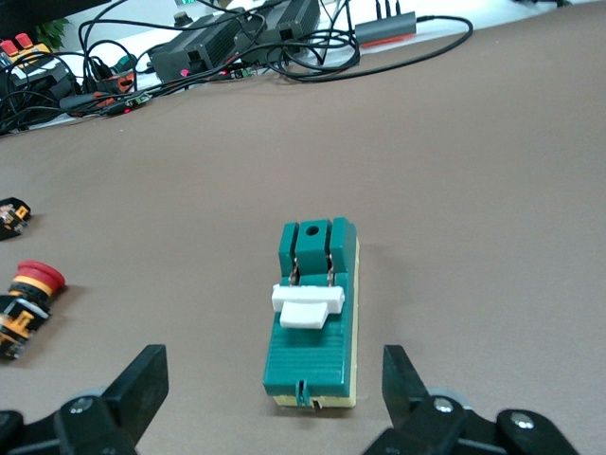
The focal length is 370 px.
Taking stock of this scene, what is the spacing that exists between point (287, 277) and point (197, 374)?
8.5 cm

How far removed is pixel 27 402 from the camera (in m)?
0.25

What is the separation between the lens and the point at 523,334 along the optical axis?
0.20 m

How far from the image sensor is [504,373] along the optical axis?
186 mm

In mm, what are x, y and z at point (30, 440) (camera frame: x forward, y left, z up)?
(98, 73, -56)

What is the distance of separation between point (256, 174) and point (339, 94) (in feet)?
0.58

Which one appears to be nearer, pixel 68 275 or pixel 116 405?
pixel 116 405

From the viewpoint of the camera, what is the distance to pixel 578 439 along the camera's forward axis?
0.16 meters

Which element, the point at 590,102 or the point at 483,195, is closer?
the point at 483,195

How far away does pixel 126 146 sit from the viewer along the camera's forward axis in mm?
536

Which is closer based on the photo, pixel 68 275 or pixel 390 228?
pixel 390 228

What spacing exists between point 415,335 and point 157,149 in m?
0.43

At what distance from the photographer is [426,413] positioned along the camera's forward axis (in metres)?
0.10

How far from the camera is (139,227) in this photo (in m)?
0.37

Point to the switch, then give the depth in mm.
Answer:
[311,313], 189 mm

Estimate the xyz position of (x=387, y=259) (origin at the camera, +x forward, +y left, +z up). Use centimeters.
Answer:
(25.9, -5.8, -1.9)

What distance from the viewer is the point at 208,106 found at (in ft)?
1.85

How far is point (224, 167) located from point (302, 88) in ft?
0.62
